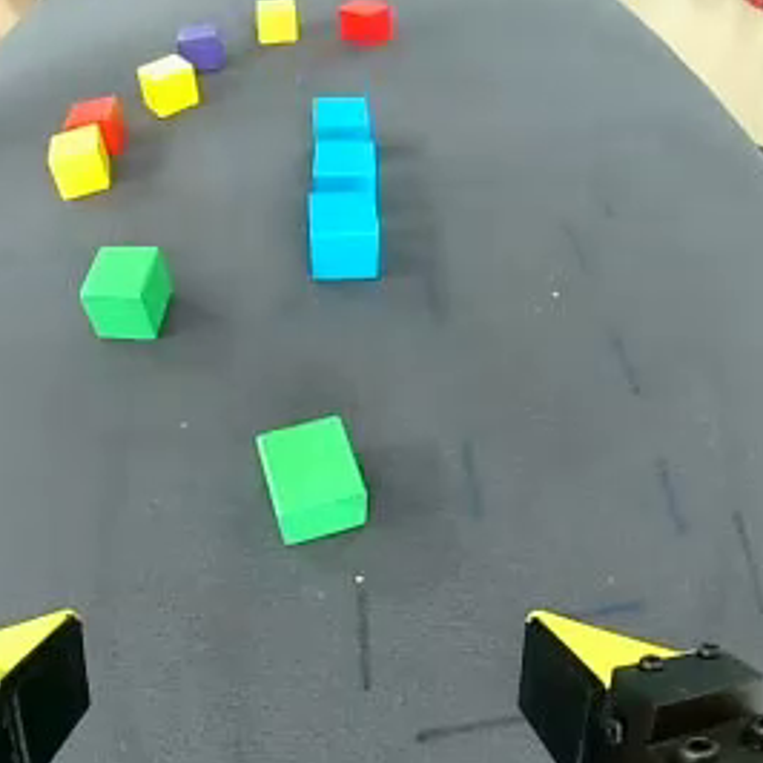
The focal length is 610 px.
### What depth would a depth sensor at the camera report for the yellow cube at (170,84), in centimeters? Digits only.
35.3

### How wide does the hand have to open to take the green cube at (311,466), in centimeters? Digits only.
2.9

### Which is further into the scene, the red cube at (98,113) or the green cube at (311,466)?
red cube

